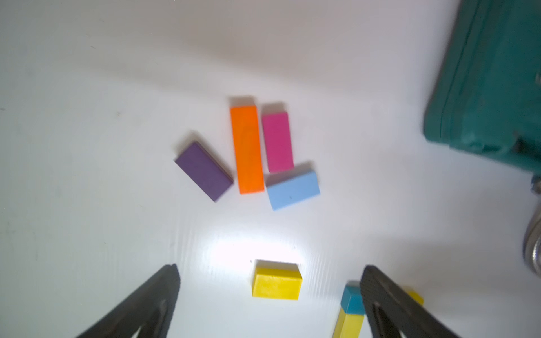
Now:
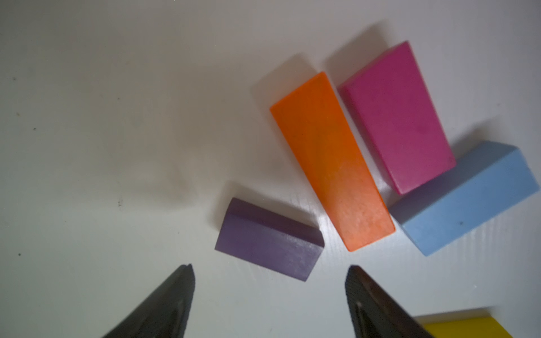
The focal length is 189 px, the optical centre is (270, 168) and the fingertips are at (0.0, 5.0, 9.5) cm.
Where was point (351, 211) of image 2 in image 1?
[247, 171]
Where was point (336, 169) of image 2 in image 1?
[248, 148]
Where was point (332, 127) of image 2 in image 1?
[252, 129]
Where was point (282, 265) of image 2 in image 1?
[206, 186]
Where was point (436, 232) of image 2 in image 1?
[279, 198]
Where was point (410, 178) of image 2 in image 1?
[275, 166]
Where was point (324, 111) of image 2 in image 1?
[251, 120]
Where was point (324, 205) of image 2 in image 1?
[237, 162]
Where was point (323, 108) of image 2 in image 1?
[251, 119]
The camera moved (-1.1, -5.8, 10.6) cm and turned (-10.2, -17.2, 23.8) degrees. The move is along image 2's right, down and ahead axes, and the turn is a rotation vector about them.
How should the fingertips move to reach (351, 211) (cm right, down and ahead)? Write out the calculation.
In image 1: (247, 171)
Lens distortion: small
With the camera's turn undone = (247, 171) rotated by (10.2, 17.2, -23.8) degrees = (299, 135)
Disparity in y = 135 - 211 = -76 px
Pixels from centre = 135 - 168 = -33 px
Depth = (focal length * move down - pixels from centre * move ahead) / disparity = (189 * (-5.8) - (-33) * 10.6) / (-76) = (-1096.2 - (-349.8)) / (-76) = -746.4 / (-76) = 9.8 cm
Right of the camera ≈ 4.3 cm
Down from the camera ≈ 2.1 cm
From the fingertips = (right, down, depth) - fingertips = (4.3, 2.1, 9.8) - (0.0, 5.0, 9.5) = (4.3, -2.9, 0.3) cm
Between the fingers? no
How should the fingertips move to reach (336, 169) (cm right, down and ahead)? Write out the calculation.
In image 1: (248, 148)
Lens distortion: small
With the camera's turn undone = (248, 148) rotated by (10.2, 17.2, -23.8) degrees = (290, 113)
Disparity in y = 113 - 169 = -56 px
Pixels from centre = 113 - 168 = -55 px
Depth = (focal length * move down - pixels from centre * move ahead) / disparity = (189 * (-5.8) - (-55) * 10.6) / (-56) = (-1096.2 - (-583)) / (-56) = -513.2 / (-56) = 9.2 cm
Right of the camera = (x - centre x) * depth / focal length = (336 - 270) * 9.2 / 189 = 3.2 cm
Down from the camera = (y - centre y) * depth / focal length = (169 - 168) * 9.2 / 189 = 0.0 cm
From the fingertips = (right, down, depth) - fingertips = (3.2, 0.0, 9.2) - (0.0, 5.0, 9.5) = (3.2, -5.0, -0.3) cm
Between the fingers? no
